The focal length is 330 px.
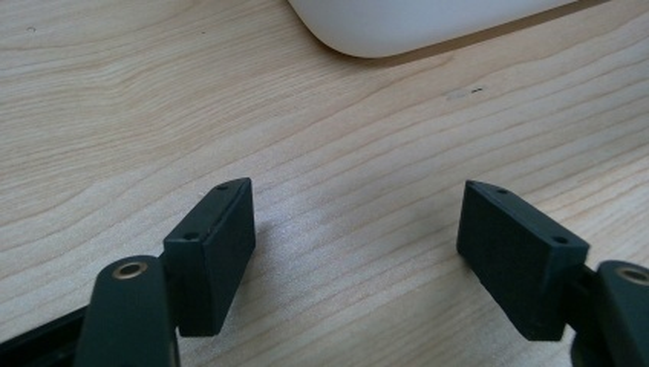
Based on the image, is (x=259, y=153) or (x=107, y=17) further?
(x=107, y=17)

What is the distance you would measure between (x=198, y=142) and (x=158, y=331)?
0.286 feet

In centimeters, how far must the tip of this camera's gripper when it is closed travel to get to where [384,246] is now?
1.7

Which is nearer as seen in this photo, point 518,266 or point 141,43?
point 518,266

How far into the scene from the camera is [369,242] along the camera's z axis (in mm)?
108

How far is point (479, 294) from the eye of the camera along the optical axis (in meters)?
0.100

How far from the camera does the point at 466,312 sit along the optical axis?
0.097 meters

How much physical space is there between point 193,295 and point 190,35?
0.133m

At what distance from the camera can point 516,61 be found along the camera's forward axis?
0.489 feet

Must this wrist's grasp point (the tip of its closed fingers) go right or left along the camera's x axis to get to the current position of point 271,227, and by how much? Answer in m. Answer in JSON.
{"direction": "left", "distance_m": 0.027}

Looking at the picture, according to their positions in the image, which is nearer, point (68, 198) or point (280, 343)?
point (280, 343)

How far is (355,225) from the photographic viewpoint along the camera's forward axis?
0.111 meters

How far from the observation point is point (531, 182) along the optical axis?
11.8 cm

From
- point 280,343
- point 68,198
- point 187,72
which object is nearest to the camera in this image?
point 280,343

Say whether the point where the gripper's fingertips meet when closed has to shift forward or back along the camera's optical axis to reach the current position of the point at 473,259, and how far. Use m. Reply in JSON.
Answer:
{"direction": "back", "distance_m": 0.020}

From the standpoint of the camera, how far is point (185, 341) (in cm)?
9.1

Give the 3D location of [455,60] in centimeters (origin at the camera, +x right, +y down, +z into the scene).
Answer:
(5.9, -5.6, 14.9)

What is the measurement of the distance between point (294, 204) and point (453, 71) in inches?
3.68

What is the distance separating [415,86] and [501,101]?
0.036 metres

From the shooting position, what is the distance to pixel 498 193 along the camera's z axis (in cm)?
7.9

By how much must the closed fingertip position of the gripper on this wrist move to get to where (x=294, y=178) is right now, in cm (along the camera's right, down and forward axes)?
(-2.0, -0.9, 0.5)

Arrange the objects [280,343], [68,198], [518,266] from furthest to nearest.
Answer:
[68,198] > [280,343] > [518,266]

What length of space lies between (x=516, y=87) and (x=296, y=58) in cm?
9.6

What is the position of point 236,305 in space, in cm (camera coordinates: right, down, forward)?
(-2.6, 3.6, 9.8)

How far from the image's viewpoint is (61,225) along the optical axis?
0.357 feet

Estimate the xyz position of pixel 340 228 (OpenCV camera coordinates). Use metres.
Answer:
(0.005, 0.015, 0.110)
